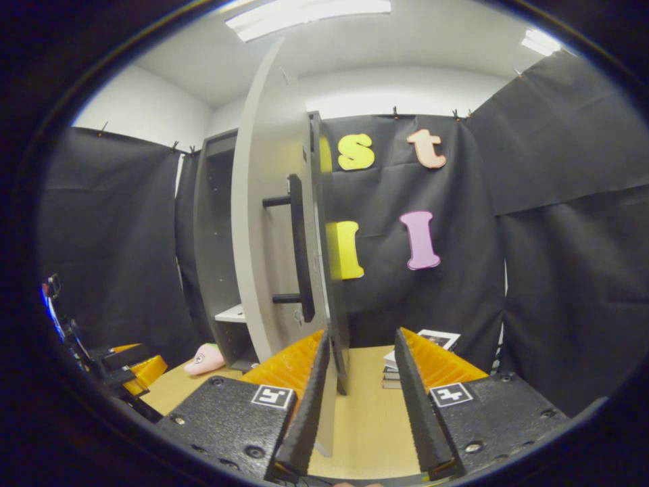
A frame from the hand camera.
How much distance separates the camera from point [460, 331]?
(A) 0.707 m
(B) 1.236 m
A
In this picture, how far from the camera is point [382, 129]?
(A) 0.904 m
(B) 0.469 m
A
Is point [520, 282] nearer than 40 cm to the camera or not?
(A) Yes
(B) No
B
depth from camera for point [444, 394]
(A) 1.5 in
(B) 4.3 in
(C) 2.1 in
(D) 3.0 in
C
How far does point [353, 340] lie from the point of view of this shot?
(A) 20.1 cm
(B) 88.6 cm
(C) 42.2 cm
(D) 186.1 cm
B
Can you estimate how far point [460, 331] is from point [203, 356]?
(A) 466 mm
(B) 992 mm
B
